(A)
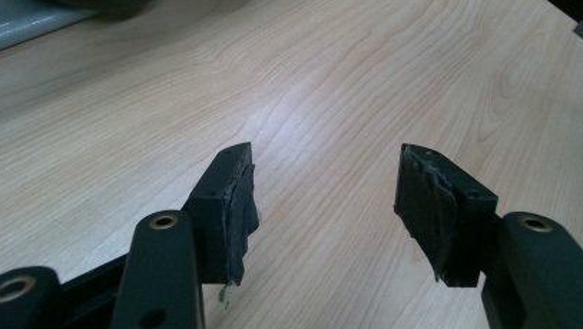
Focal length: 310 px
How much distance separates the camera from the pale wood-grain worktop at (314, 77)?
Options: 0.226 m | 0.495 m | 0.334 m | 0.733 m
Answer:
0.226 m
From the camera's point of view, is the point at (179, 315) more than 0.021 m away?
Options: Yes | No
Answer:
Yes
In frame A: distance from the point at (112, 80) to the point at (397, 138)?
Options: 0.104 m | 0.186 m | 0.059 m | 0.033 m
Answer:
0.186 m
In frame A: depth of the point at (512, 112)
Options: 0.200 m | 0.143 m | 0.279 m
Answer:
0.279 m
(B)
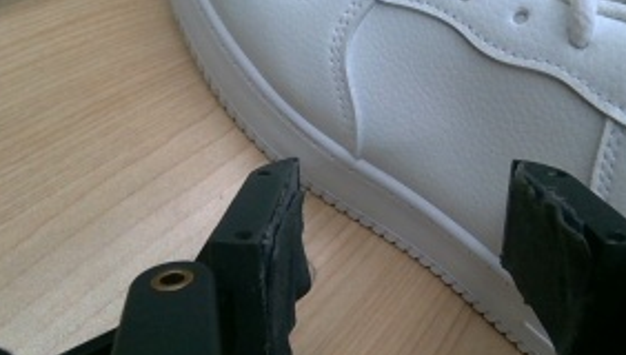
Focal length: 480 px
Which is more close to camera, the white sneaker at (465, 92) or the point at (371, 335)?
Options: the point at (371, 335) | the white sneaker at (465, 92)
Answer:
the white sneaker at (465, 92)
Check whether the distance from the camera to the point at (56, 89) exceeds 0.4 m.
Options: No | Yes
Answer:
No
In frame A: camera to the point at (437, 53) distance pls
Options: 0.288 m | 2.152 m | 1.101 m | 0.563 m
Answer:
0.288 m
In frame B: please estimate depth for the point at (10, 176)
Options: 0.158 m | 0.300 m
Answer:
0.158 m
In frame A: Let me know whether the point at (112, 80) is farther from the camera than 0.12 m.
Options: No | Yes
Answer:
Yes
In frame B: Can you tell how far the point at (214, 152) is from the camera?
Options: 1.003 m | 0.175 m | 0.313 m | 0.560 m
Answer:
0.175 m
